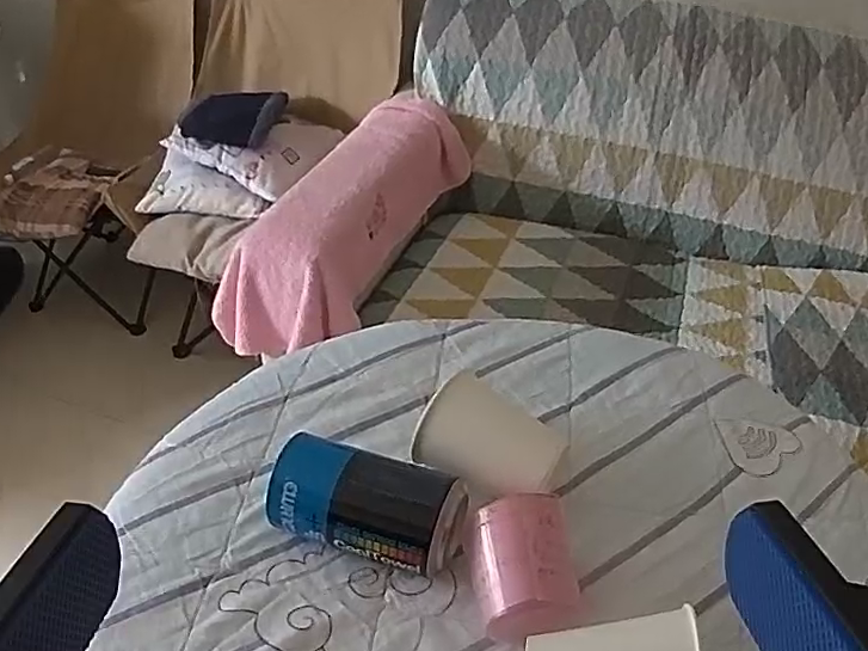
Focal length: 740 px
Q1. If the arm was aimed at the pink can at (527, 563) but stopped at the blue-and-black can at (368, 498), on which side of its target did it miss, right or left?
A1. left

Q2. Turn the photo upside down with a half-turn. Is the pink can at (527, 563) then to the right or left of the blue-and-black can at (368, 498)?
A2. left

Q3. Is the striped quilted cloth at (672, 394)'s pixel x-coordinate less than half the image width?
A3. no

